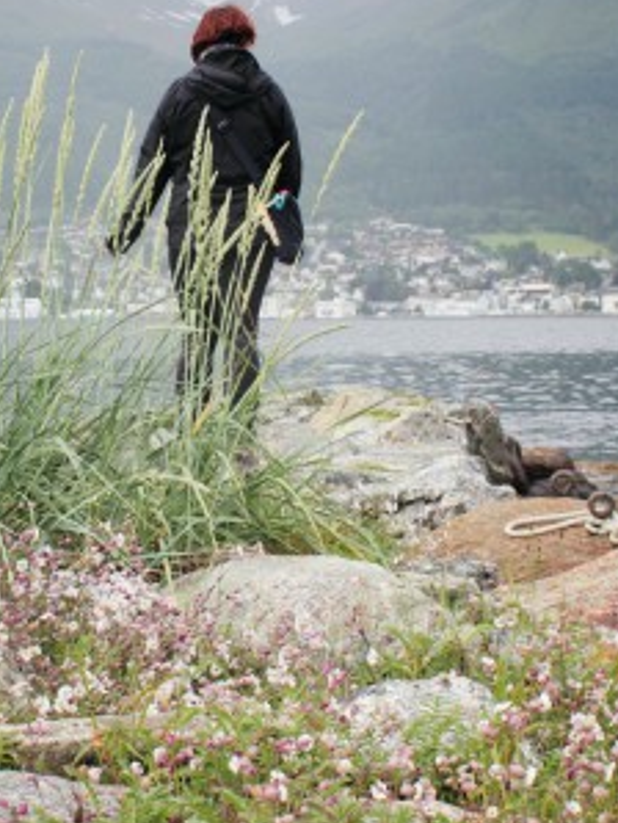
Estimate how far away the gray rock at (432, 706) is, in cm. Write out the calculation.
Endpoints: (348, 722), (500, 703)
Physical size ≈ 37.3 cm
Apparent size = √((500 - 348)² + (722 - 703)²) = 153 px
Focal length ≈ 1430 px
Distance = focal length · physical size / apparent size = 1430 · 37.3 / 153 = 348.6 cm
